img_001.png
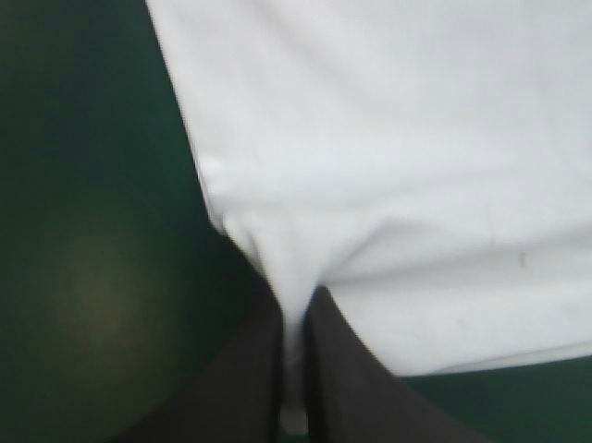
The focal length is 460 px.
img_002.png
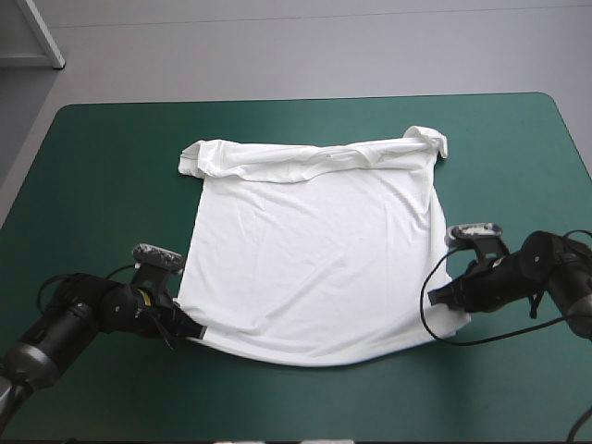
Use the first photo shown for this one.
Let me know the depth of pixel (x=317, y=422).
Pixel (x=317, y=422) appears at a camera distance of 8.1 centimeters.
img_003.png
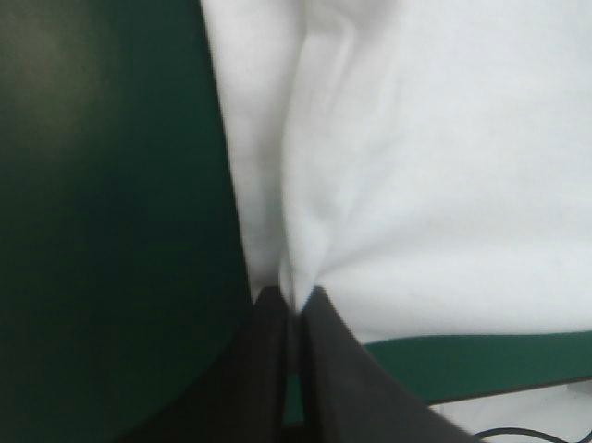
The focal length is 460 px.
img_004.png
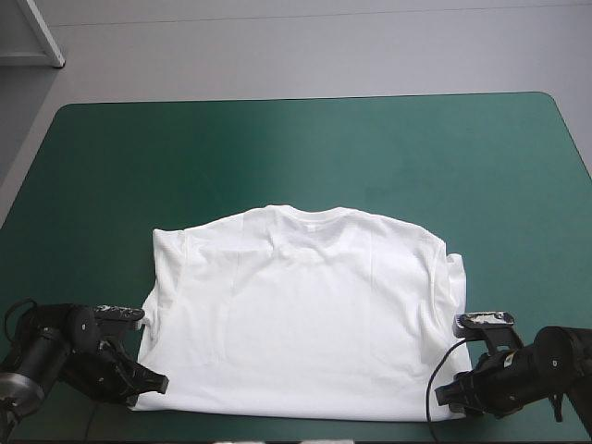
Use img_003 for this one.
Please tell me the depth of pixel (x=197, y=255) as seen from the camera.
Measured from the camera, pixel (x=197, y=255) is 12.0 centimeters away.
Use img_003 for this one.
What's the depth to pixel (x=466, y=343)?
Pixel (x=466, y=343) appears at a camera distance of 14.4 centimeters.
